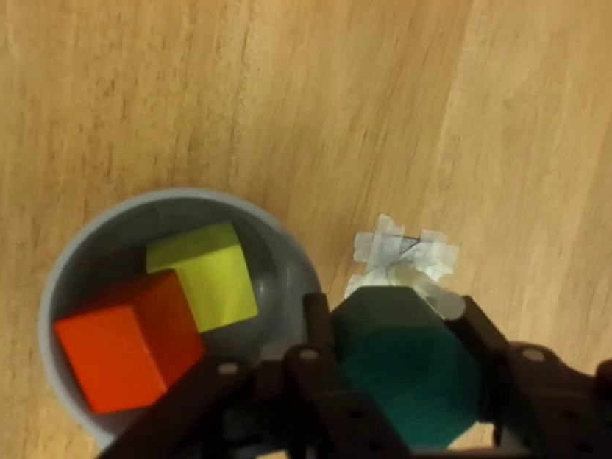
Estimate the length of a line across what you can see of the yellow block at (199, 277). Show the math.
Actual span ≈ 3.9 cm
Endpoints: (186, 231), (214, 329)
Span in the image = √((214 - 186)² + (329 - 231)²) = 102 px
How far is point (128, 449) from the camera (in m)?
0.093
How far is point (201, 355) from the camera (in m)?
0.184
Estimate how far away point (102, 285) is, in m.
0.195
